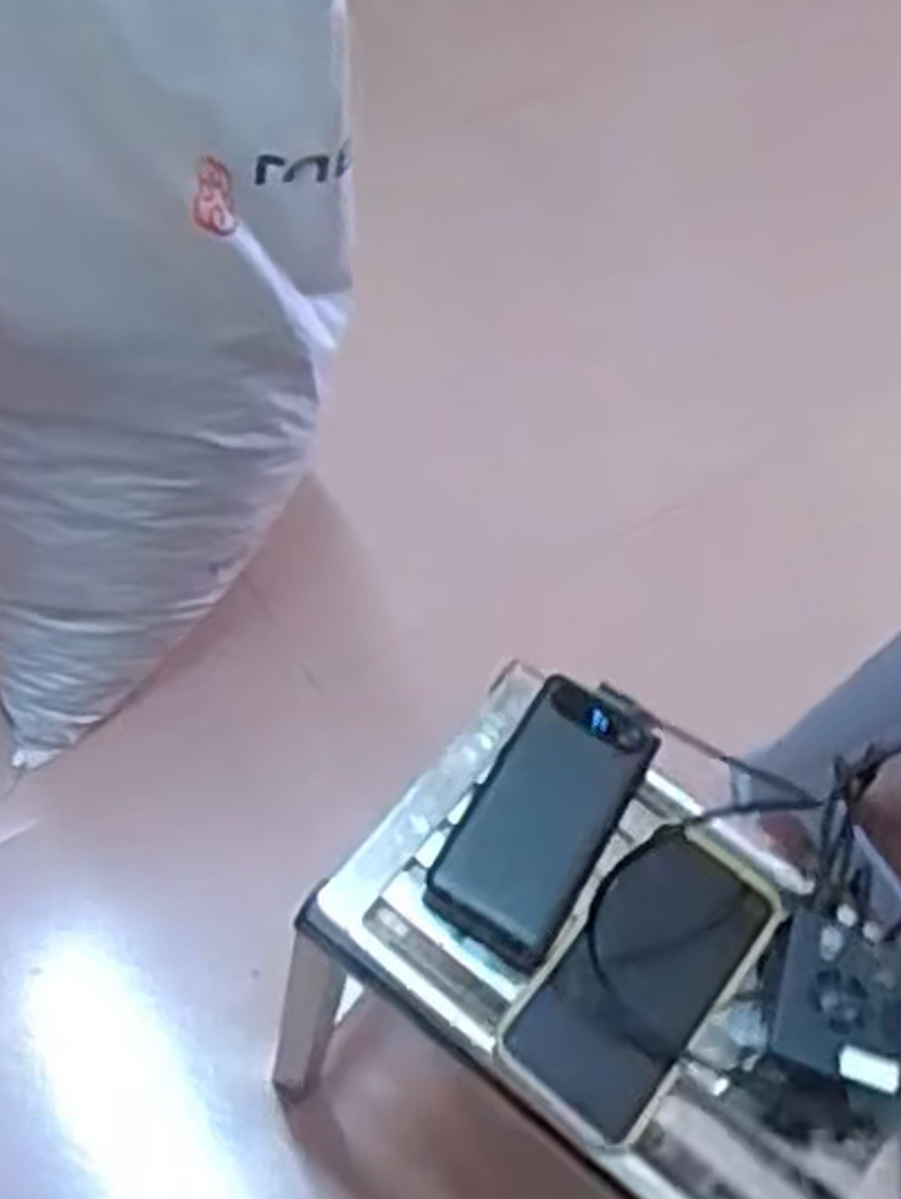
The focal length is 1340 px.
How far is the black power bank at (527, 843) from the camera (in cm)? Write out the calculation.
Endpoints: (613, 697), (472, 941)
Physical size ≈ 15.8 cm
Apparent size = √((613 − 472)² + (941 − 697)²) = 282 px
Distance = focal length × physical size ÷ apparent size = 1340 × 15.8 ÷ 282 = 75.1 cm
